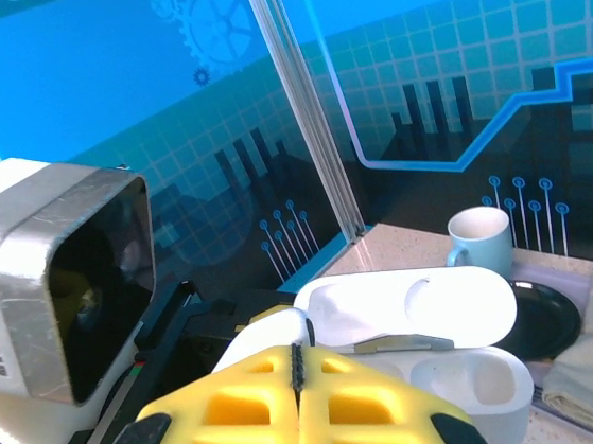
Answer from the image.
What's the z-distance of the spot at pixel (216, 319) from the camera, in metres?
0.142m
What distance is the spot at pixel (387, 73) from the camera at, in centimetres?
67.6cm
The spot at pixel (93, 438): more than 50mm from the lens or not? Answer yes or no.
Yes
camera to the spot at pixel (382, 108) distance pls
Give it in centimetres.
72.6cm
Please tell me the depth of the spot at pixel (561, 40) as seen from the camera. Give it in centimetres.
48.1cm
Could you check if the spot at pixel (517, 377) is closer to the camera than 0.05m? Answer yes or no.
No
